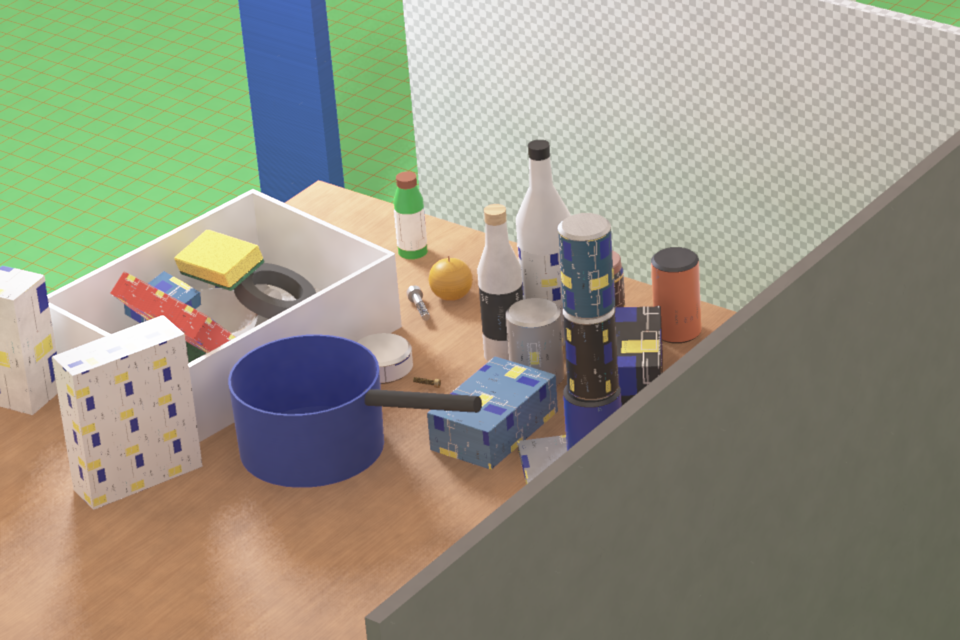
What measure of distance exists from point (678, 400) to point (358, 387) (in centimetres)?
75.1

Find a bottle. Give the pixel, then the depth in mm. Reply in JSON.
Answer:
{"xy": [409, 217], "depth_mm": 4607}

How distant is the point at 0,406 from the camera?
14.342ft

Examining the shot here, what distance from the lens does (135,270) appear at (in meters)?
4.484

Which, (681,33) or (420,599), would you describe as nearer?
(420,599)

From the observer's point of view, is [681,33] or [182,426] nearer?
[182,426]

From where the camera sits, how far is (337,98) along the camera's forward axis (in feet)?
23.015

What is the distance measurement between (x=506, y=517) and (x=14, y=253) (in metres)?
3.291

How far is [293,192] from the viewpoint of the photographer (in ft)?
20.935

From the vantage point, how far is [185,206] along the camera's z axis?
6637 mm

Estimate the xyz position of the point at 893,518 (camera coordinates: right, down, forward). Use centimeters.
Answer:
(54.6, 26.2, 417.9)

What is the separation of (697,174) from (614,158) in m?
0.153

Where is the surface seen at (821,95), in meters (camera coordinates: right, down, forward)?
(0.487, -0.320, 4.513)

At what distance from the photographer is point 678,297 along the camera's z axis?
14.275ft

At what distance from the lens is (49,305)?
4363mm

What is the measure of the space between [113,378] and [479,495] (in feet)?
1.629

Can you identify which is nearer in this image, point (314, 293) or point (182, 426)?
point (182, 426)

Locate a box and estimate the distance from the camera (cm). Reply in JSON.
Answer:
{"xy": [127, 411], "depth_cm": 410.3}

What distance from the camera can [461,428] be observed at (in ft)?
13.620
